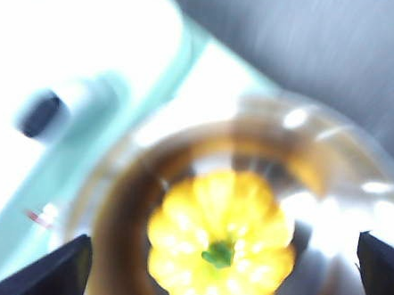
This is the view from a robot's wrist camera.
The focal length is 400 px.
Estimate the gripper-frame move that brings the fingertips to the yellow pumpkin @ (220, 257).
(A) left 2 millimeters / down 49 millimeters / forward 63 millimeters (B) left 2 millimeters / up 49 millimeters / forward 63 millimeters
A
